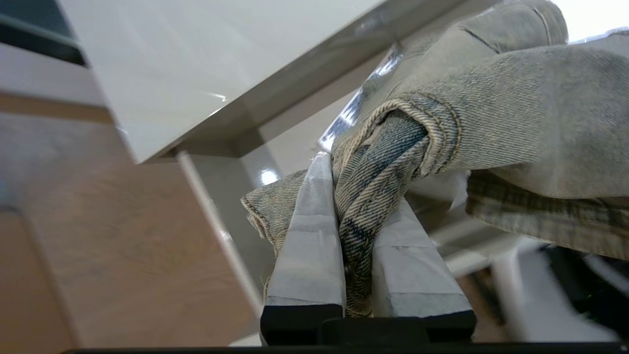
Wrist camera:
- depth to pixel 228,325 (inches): 44.2
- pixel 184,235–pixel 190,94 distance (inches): 33.5
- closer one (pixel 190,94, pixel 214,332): pixel 190,94
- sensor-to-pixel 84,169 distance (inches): 49.2
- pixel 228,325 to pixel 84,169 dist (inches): 32.7
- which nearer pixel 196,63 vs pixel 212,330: pixel 196,63
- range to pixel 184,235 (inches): 44.8
